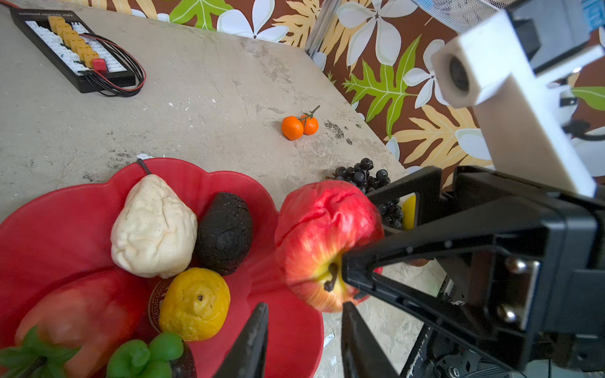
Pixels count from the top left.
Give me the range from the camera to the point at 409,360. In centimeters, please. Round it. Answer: That's 30 cm.
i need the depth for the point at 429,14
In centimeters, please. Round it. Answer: 49 cm.
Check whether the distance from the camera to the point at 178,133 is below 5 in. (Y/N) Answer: N.
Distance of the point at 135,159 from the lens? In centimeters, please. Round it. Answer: Its depth is about 28 cm.
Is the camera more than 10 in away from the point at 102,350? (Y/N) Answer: N.
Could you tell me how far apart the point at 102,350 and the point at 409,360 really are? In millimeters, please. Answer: The distance is about 335 mm.
